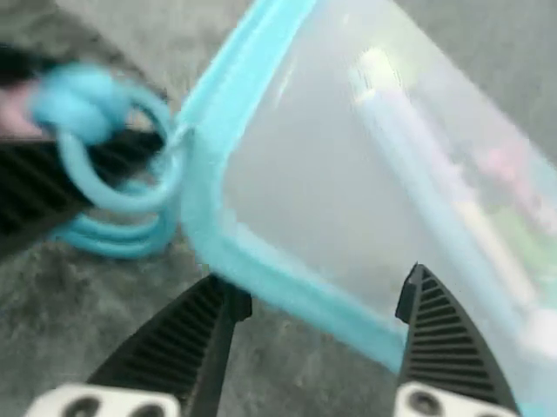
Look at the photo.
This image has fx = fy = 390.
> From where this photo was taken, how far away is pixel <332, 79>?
Around 21.5 cm
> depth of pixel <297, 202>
Around 18.6 cm
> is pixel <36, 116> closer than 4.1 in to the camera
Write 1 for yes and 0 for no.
1
